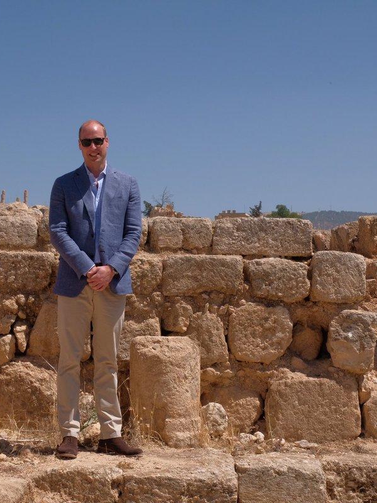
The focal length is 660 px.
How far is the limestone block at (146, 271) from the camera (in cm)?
559.8
